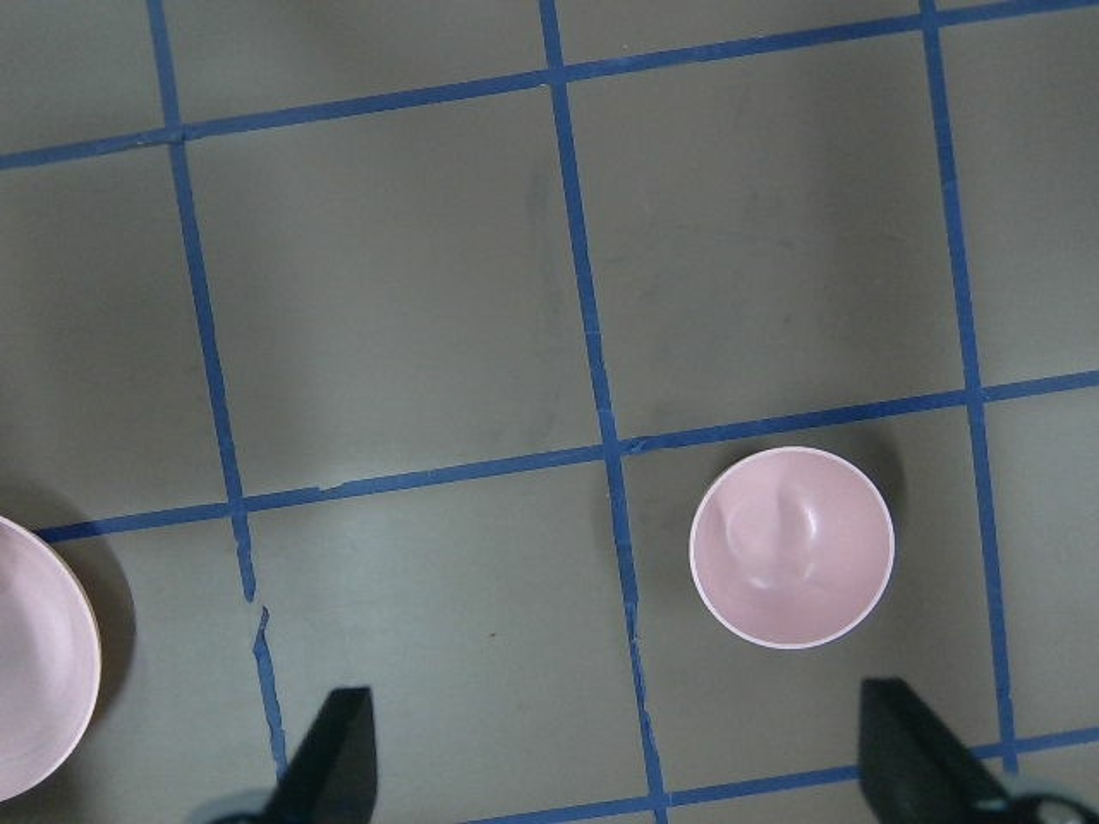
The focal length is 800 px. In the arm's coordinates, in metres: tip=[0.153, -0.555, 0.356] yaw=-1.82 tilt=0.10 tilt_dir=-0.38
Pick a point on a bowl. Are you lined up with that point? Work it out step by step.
Bowl: pixel (792, 531)
Where the gripper would land: (570, 501)
Error right in the image ≈ 0.142 m
Error up in the image ≈ -0.024 m
Image right, in the arm's axes = (cos(yaw), sin(yaw)) = (cos(-1.82), sin(-1.82)) = (-0.247, -0.969)
Image up, in the arm's axes = (-sin(yaw), cos(yaw)) = (0.969, -0.247)
Move = error right × image right + error up × image up = 0.142 × (-0.247, -0.969) + (-0.024) × (0.969, -0.247) = (-0.058, -0.132) m
Target = tip + move = (0.153, -0.555) + (-0.058, -0.132) = (0.095, -0.687) m
Length of the move = √((-0.058)² + (-0.132)²) = 0.144 m
Lined up (within 0.02 m)? 0.144 ≥ 0.02, so no
